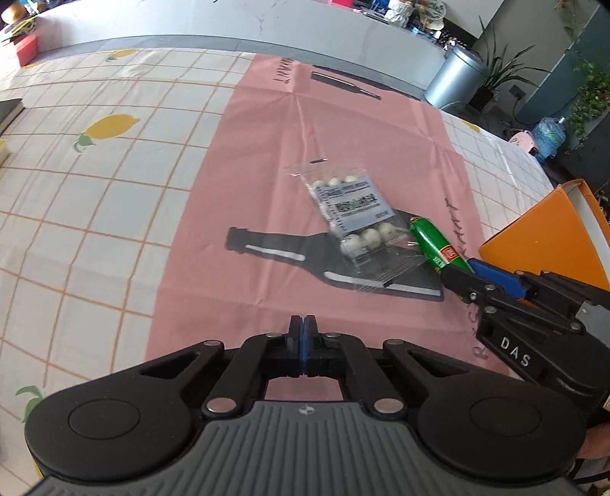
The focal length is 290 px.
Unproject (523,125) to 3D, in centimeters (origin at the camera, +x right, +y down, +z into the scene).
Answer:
(190.9, -113.2, 175.5)

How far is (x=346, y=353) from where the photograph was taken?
8.9 cm

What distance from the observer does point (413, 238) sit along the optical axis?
230mm

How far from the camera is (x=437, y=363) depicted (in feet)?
0.264

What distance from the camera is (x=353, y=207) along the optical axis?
20.6cm

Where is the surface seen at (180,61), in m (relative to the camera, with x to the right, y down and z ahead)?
(-0.158, -0.244, 0.273)

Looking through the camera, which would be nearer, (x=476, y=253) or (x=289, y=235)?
(x=289, y=235)

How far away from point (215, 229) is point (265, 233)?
0.035 meters

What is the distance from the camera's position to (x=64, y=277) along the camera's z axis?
13.7 cm

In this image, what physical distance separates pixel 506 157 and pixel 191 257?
52.8 cm

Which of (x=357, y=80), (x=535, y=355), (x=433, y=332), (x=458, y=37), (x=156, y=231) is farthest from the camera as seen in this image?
(x=458, y=37)

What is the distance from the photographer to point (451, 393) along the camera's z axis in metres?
0.059

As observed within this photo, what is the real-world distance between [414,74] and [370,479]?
1816 millimetres

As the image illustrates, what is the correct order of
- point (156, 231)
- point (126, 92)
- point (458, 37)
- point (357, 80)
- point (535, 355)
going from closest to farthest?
point (535, 355), point (156, 231), point (126, 92), point (357, 80), point (458, 37)

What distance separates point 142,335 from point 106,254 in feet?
0.202

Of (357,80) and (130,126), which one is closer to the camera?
(130,126)

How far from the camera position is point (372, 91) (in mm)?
340

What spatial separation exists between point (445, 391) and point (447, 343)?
15.7 centimetres

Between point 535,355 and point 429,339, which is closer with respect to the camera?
point 535,355

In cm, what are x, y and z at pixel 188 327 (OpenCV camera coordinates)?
(-6.8, 4.3, 15.2)

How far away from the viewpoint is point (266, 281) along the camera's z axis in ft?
0.589

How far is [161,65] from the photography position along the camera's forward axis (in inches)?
10.27

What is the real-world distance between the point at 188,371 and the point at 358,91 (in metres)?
0.372
